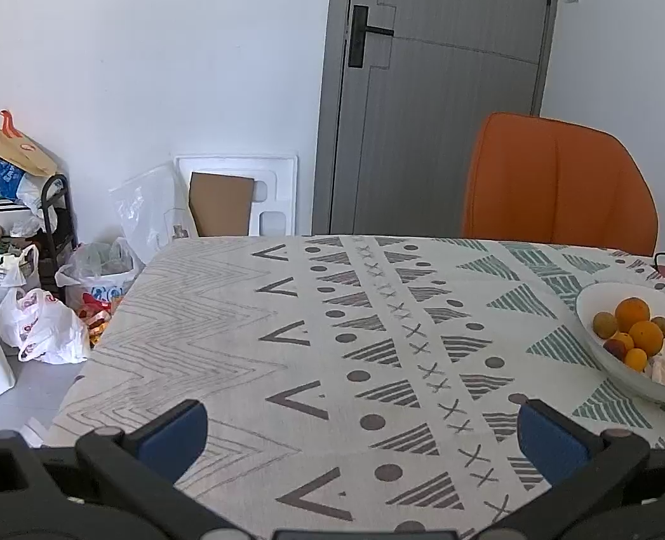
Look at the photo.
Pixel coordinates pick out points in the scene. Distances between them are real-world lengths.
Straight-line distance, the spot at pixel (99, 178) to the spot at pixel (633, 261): 69.7 inches.
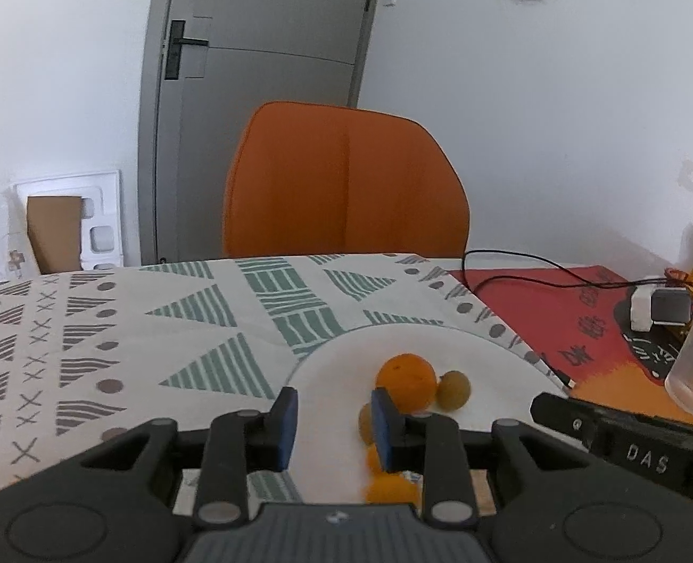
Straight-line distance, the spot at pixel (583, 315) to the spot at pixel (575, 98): 22.1 inches.
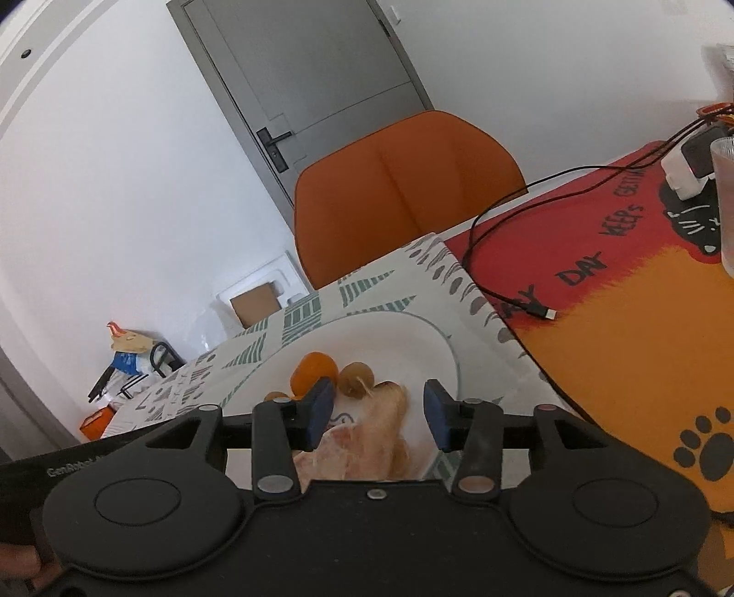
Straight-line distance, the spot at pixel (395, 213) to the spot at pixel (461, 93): 31.5 inches.
